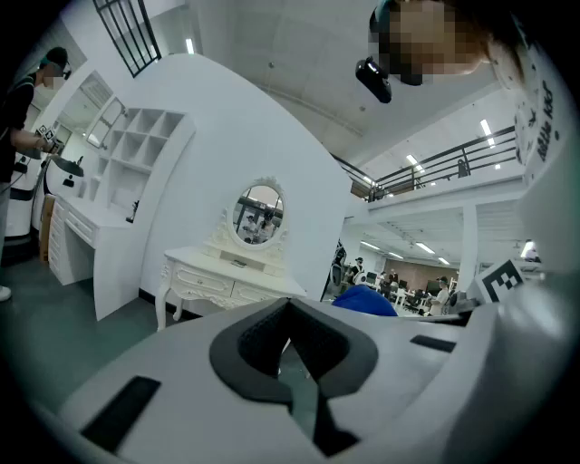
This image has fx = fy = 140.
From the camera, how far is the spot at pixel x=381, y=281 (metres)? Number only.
5.35
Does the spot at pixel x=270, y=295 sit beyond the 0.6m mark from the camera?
yes
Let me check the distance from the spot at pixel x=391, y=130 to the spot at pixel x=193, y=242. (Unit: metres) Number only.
5.51
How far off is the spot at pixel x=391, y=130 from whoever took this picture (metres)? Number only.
3.08
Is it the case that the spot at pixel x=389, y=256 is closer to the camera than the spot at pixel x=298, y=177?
no
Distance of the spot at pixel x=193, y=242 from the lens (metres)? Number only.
1.09
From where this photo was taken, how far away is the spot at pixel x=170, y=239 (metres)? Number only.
1.04
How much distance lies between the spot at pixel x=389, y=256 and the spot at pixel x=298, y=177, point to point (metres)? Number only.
6.76
